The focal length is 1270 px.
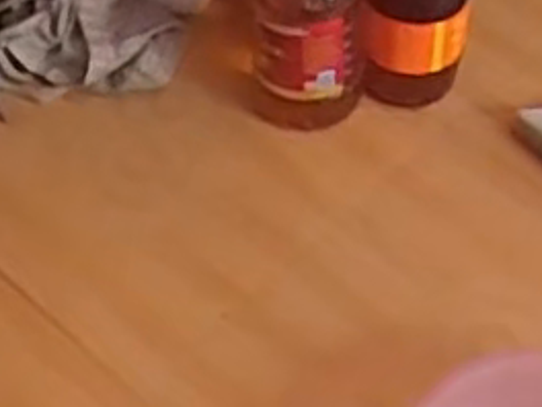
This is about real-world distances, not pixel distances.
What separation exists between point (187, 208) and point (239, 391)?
0.290 meters

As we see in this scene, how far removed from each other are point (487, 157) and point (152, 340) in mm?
537

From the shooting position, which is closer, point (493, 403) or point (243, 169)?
point (493, 403)

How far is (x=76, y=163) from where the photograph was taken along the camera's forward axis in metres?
1.800

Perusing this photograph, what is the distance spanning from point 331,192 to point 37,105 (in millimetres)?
467

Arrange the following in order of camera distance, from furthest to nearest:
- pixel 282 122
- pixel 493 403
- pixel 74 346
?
pixel 282 122 → pixel 74 346 → pixel 493 403

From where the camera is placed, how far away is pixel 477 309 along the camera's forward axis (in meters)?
1.641

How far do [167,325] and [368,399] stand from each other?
0.927 feet

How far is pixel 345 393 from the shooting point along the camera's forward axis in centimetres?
158.5

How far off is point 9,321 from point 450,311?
0.578 m

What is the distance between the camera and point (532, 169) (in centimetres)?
174.9

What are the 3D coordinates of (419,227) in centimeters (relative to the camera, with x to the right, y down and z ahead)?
(20.4, 3.2, 172.9)

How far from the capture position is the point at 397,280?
1.677 m

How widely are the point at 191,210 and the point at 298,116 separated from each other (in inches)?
8.65

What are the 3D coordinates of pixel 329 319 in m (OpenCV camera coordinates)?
(0.076, 0.149, 1.639)

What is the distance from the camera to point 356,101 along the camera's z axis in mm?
1851

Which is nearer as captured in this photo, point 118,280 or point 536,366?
point 536,366

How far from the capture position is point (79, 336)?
165.8 centimetres

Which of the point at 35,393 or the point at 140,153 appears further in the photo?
the point at 140,153

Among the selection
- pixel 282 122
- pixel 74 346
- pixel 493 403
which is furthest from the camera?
pixel 282 122

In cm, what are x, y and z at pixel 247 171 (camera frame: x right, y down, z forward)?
(-3.3, -4.5, 179.6)

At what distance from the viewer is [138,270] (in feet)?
5.609

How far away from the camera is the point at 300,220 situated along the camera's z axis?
175.4cm
